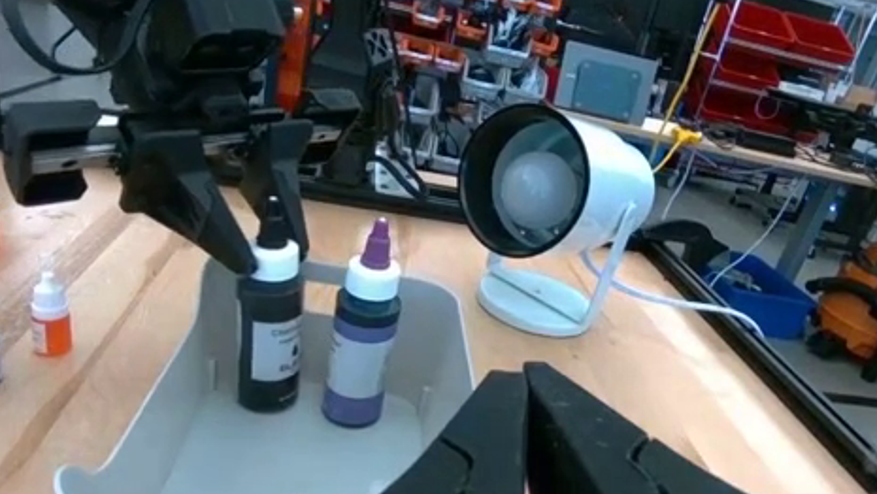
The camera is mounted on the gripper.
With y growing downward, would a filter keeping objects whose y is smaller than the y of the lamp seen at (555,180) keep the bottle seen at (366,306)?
no
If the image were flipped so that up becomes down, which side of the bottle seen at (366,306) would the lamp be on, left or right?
right
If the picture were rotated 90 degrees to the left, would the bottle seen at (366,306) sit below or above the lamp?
below
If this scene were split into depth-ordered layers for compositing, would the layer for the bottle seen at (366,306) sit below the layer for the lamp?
no
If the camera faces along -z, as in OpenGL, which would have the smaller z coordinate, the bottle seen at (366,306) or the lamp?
the lamp
